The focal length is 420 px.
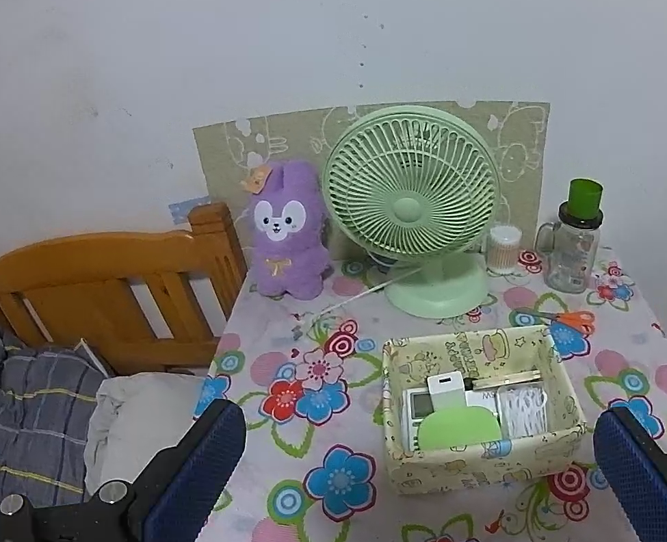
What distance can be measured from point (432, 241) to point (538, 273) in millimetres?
287

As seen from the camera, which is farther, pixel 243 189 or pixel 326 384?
pixel 243 189

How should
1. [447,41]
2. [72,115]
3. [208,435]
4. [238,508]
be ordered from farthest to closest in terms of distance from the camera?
[72,115]
[447,41]
[238,508]
[208,435]

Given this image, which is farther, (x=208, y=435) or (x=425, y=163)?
(x=425, y=163)

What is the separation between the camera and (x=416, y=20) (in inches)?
21.21

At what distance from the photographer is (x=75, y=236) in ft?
2.653

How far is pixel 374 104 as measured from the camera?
2.059 ft

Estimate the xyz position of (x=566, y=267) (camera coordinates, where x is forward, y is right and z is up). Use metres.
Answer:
(0.595, 0.368, 0.007)

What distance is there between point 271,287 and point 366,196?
293mm

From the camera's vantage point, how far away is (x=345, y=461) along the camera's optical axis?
1.513 ft

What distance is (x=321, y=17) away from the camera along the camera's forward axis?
0.552 metres

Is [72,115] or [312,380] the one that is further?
[72,115]

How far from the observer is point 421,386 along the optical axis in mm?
503

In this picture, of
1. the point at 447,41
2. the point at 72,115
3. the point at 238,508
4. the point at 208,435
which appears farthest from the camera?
the point at 72,115

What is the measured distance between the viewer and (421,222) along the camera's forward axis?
19.37 inches

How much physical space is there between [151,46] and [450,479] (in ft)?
2.486

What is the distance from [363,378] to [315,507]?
19.6cm

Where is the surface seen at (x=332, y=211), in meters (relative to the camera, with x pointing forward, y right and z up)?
(0.553, -0.002, 0.078)

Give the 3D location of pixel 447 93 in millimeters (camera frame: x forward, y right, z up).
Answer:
(601, 168, 281)

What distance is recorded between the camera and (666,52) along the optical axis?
0.475m

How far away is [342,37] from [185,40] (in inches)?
10.16

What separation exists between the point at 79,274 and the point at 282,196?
1.819ft

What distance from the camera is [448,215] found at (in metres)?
0.480
